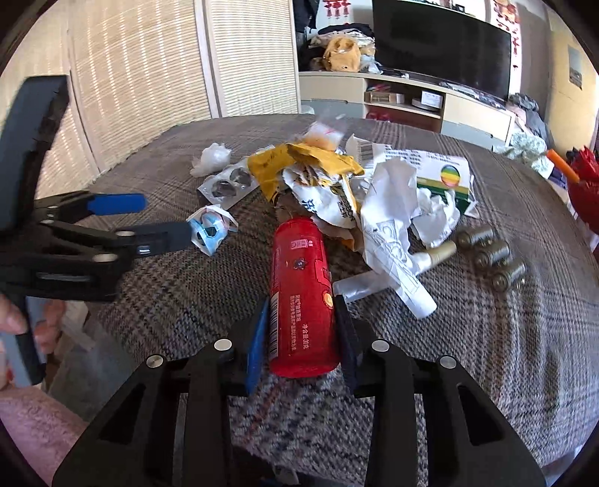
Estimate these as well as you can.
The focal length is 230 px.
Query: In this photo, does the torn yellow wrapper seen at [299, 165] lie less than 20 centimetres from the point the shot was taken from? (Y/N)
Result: Y
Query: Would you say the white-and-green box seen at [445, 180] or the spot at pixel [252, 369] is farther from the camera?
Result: the white-and-green box seen at [445, 180]
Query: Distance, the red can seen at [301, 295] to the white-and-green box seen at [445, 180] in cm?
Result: 16.6 centimetres
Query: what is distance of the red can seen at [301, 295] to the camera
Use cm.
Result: 10.1 centimetres
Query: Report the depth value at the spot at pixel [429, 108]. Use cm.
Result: 105.8 centimetres
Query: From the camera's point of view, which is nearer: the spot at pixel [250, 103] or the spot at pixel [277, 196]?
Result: the spot at pixel [277, 196]
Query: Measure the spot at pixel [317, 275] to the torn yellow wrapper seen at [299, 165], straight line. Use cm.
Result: 6.9 centimetres
